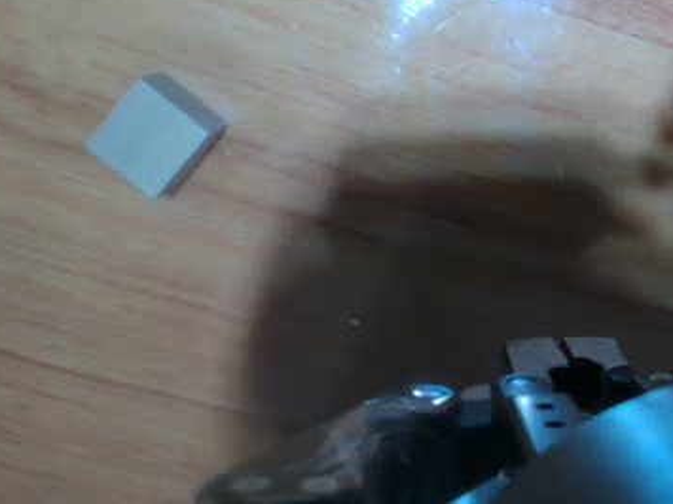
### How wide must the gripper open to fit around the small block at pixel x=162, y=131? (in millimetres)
32mm

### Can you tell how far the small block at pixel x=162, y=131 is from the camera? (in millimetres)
283mm

